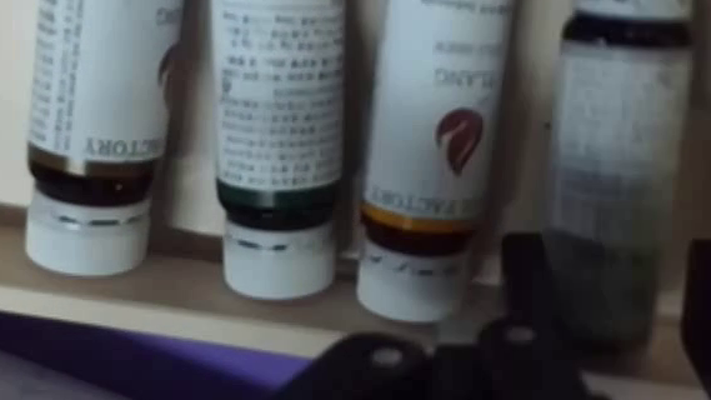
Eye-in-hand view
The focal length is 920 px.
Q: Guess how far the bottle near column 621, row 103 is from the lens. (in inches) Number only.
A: 6.2
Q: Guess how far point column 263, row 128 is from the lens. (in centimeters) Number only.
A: 16.6
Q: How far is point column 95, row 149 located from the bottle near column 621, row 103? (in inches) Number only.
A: 3.7
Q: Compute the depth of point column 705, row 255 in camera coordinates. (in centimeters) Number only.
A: 15.5
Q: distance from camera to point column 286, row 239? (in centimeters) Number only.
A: 17.4
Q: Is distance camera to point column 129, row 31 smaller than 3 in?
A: no
